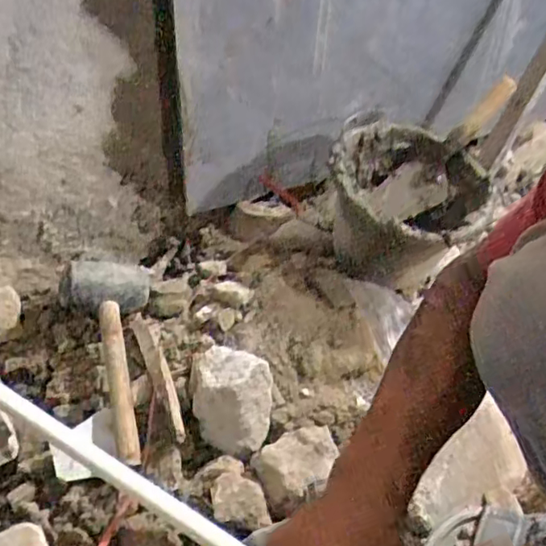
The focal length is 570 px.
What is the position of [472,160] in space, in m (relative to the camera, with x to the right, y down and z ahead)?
(0.289, -0.163, 0.829)

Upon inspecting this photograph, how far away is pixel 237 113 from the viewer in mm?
864

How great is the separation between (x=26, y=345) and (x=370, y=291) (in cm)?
48.4

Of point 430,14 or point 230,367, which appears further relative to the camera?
point 430,14

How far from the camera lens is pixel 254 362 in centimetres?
66.7

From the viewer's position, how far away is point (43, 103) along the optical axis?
69.0 centimetres

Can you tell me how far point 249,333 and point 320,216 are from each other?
312mm

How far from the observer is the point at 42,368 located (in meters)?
0.787

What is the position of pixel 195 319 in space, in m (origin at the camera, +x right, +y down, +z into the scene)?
(-0.107, 0.064, 0.786)

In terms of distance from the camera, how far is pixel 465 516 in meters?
0.594

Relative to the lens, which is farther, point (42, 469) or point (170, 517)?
point (42, 469)

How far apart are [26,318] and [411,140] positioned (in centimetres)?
61.3

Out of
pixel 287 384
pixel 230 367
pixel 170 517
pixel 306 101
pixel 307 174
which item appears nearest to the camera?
pixel 170 517

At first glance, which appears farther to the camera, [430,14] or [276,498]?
[430,14]

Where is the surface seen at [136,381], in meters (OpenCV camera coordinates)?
(-0.174, 0.138, 0.729)

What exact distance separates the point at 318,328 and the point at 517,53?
0.620 meters

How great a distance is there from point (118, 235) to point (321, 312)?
0.335m

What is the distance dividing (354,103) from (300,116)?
0.099 metres

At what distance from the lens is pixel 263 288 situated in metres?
0.800

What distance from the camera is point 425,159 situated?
87.2 cm

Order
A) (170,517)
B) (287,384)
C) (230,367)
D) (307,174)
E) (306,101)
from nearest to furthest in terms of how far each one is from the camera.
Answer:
(170,517)
(230,367)
(287,384)
(306,101)
(307,174)

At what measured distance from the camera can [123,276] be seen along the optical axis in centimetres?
78.8

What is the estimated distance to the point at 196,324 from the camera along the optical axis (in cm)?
78.2
